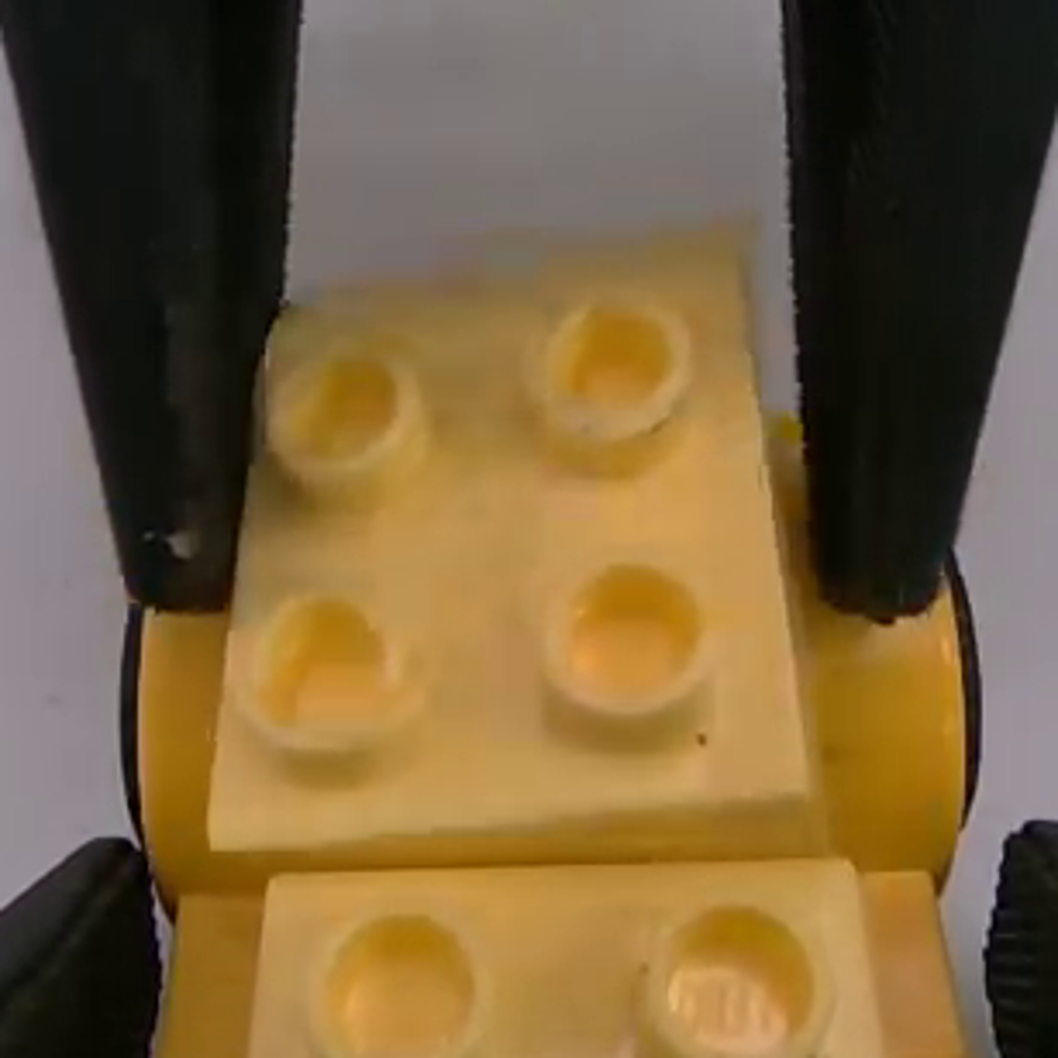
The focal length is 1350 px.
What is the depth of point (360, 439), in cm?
8.1
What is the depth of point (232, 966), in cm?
7.7
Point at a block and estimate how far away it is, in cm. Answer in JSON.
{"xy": [615, 1049], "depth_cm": 6.2}
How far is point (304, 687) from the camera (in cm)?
7.4
